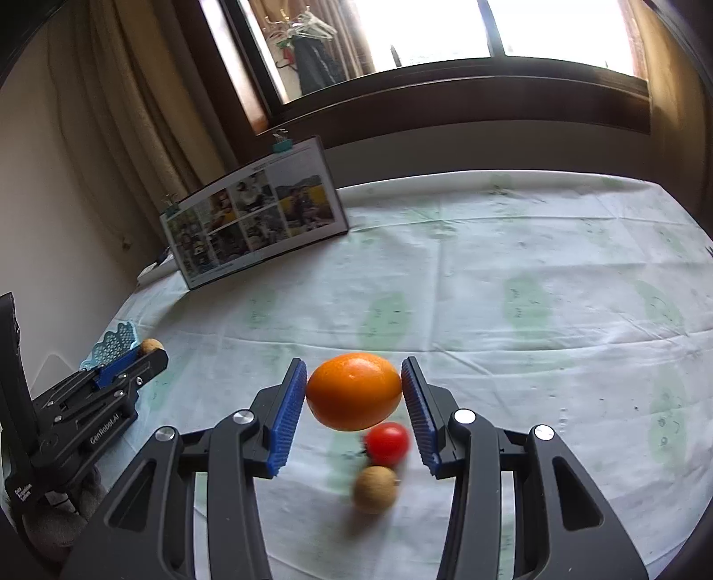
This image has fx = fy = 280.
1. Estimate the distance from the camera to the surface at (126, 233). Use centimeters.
71.1 cm.
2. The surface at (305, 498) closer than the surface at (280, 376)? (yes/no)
Yes.
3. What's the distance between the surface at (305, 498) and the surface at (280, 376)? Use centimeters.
10.8 cm.
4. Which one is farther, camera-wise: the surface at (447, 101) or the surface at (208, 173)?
The surface at (208, 173).
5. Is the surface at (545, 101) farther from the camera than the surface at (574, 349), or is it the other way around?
The surface at (545, 101).
